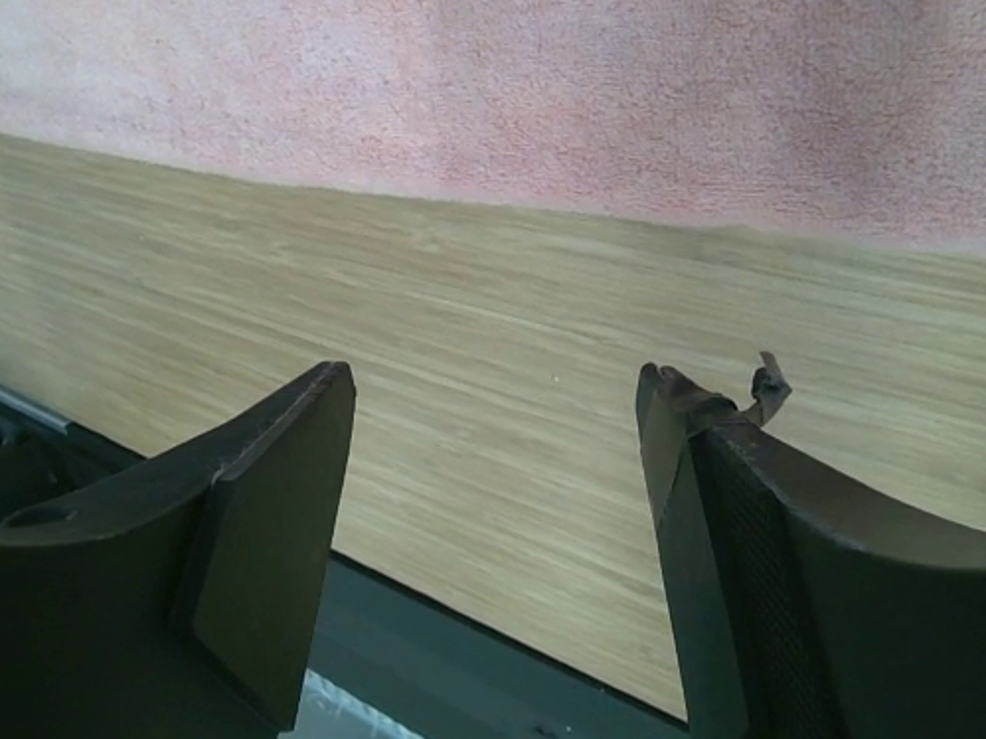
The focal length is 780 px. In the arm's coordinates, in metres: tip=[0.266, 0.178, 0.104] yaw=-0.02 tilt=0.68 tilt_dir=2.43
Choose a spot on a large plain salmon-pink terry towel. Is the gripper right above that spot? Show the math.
Large plain salmon-pink terry towel: at (844, 22)
Spot straight below the gripper: (670, 224)
Offset right in the picture ≈ 0.037 m
Offset up in the picture ≈ 0.058 m
Picture right, in the arm's axes = (cos(yaw), sin(yaw)) = (cos(-0.02), sin(-0.02)) = (1.000, -0.020)
Picture up, in the arm's axes = (-sin(yaw), cos(yaw)) = (0.020, 1.000)
Move = offset right * picture right + offset up * picture up = 0.037 * (1.000, -0.020) + 0.058 * (0.020, 1.000) = (0.038, 0.057) m
Goal = tip + move = (0.266, 0.178) + (0.038, 0.057) = (0.304, 0.235) m
Length of the move = sqrt(0.038^2 + 0.057^2) = 0.069 m
Lined up (within 0.02 m)? 0.069 >= 0.02, so no
